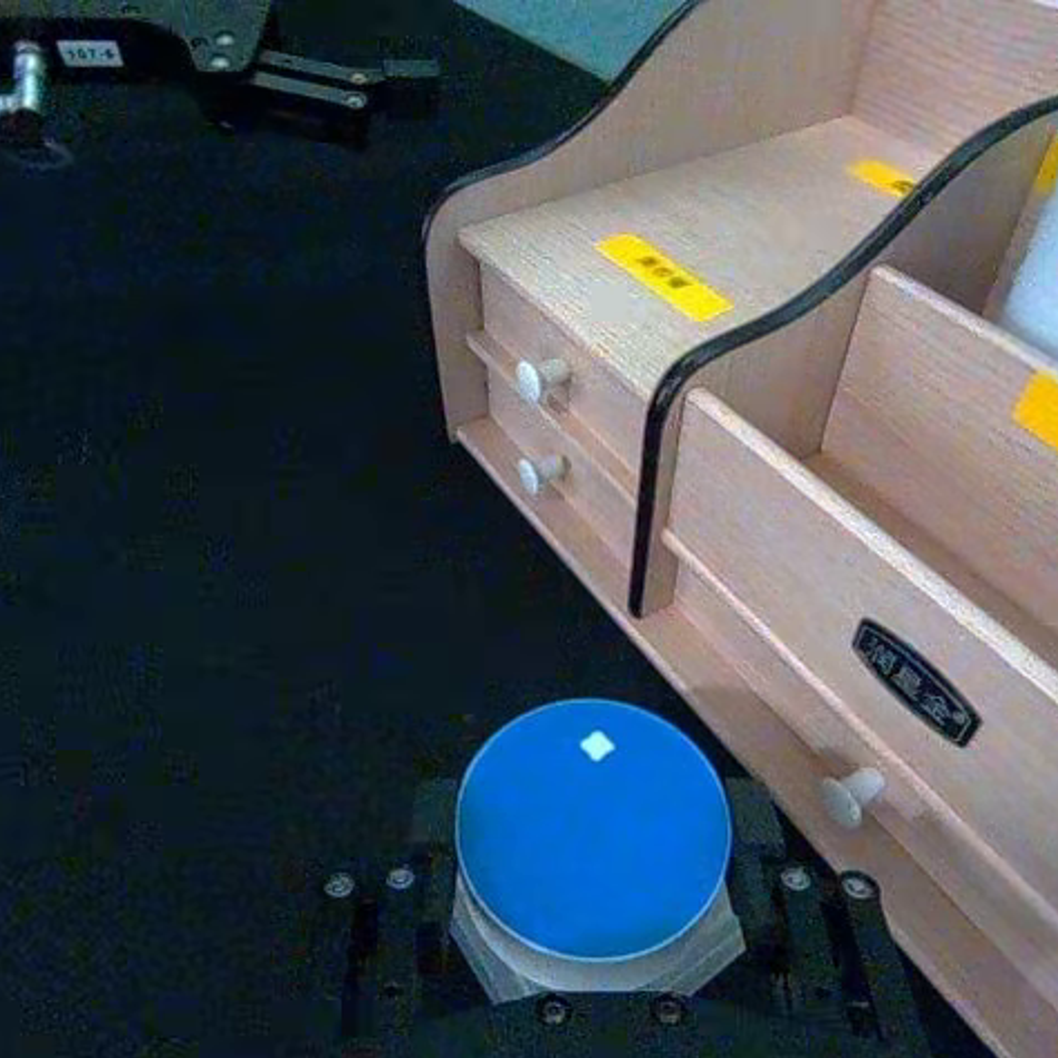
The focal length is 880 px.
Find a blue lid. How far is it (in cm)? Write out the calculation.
Pixel: (592, 813)
Edge pixels: (458, 831), (731, 831)
Size in the image = 731 - 458 = 273 px
Actual size ≈ 4.7 cm
Distance = focal length · actual size / size in the image = 880 · 4.7 / 273 = 15.2 cm
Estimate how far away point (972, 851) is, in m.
0.185
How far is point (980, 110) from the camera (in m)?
0.290
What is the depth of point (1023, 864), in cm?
17.0
